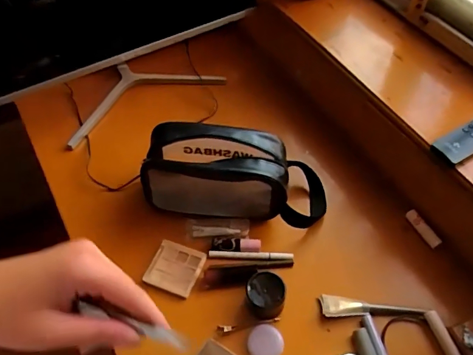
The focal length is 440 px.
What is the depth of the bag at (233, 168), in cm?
65.8
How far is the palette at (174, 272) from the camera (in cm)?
63.1
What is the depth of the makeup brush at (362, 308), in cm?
59.4
